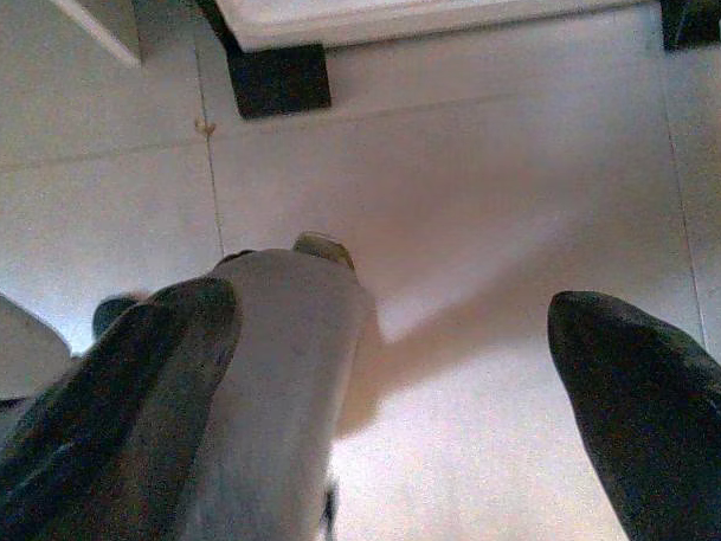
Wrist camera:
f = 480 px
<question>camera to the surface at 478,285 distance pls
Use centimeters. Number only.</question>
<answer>56.3</answer>
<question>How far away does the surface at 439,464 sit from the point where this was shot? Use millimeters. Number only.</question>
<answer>587</answer>
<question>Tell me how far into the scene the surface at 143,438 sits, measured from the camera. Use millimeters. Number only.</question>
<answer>66</answer>
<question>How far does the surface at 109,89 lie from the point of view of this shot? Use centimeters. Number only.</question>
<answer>55.4</answer>
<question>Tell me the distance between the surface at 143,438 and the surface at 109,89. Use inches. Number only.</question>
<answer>23.7</answer>
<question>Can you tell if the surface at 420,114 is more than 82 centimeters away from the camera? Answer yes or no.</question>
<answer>No</answer>
